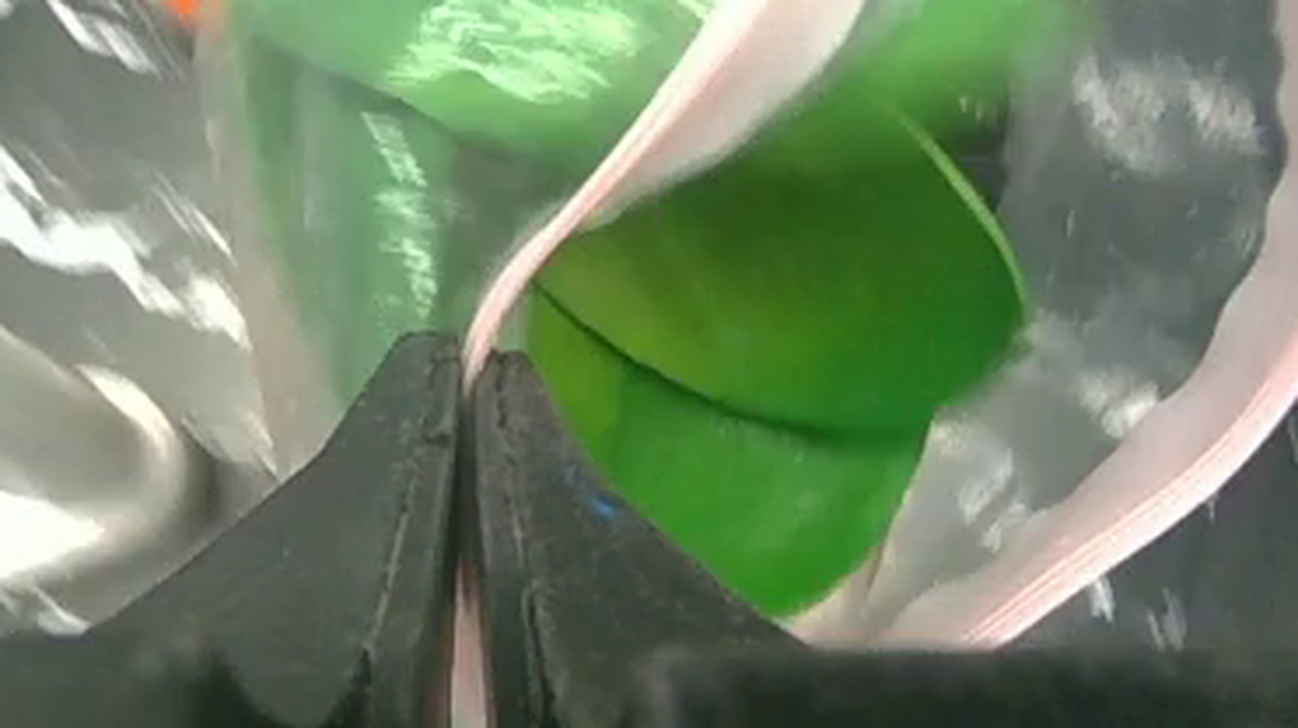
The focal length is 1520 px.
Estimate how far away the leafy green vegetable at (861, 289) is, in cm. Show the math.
Real size ≈ 4.6 cm
Endpoints: (604, 339), (1009, 262)
Size in the image = √((1009 − 604)² + (339 − 262)²) = 412 px
Depth = focal length × real size / size in the image = 1520 × 4.6 / 412 = 17.0 cm
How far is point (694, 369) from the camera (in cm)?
16.4
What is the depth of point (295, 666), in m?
0.073
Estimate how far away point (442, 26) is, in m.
0.160
